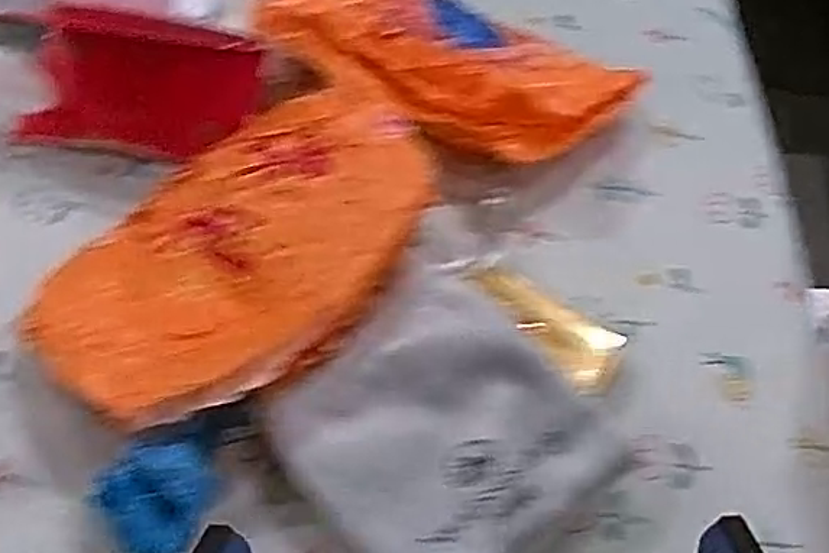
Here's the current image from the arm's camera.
A hand reaching in from which edge of the photo is more likely to knock the gold packet at (563, 324), right or left?
(A) right
(B) left
Answer: (A) right
Suppose the camera were aimed squarely at the grey pouch. Which way, left or right, should it pan to center the red packet at (136, 93)?
(A) right
(B) left
Answer: (B) left
If the red packet at (136, 93) started tipping sideways toward the gold packet at (563, 324), which side of the red packet at (136, 93), left or right as the camera sees it, would need a brace?
(A) right
(B) left
Answer: (A) right
